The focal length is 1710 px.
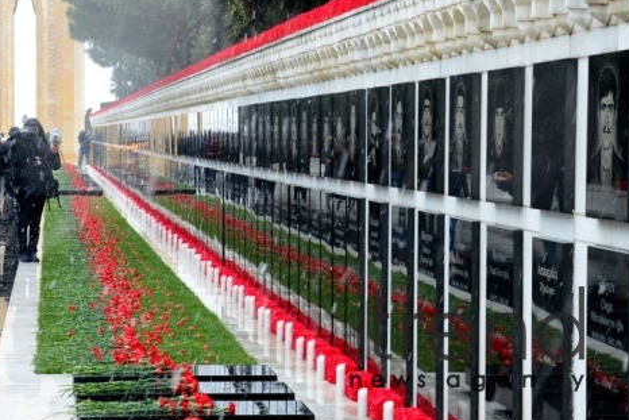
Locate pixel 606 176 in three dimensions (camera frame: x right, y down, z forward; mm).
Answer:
(1159, -134, 6803)

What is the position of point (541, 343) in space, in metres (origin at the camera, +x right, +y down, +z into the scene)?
(1.01, 0.59, 7.63)

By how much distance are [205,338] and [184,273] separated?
22.6 ft

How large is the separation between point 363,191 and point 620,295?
5356 mm

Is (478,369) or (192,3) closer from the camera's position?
(478,369)

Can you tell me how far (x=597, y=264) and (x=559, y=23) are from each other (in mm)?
1080

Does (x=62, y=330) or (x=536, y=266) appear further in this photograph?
(x=62, y=330)

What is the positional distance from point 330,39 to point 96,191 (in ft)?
122

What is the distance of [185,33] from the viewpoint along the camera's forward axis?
173 ft

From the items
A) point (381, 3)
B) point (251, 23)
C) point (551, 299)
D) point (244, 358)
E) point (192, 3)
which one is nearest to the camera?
point (551, 299)

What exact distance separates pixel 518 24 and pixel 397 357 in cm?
344

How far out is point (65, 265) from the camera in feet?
71.6

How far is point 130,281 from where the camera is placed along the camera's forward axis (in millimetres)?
19005

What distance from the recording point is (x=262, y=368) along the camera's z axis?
11.7 m

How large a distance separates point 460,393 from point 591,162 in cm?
244

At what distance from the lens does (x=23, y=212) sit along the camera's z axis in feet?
72.7

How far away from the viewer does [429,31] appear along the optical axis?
9622mm

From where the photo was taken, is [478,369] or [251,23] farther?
[251,23]

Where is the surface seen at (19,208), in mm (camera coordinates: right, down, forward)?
(-3861, -17, 22307)

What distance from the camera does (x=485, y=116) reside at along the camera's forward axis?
8.66 m

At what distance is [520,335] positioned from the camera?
7991mm

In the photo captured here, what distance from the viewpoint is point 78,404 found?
10011 mm

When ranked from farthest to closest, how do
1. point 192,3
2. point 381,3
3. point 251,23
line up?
1. point 192,3
2. point 251,23
3. point 381,3
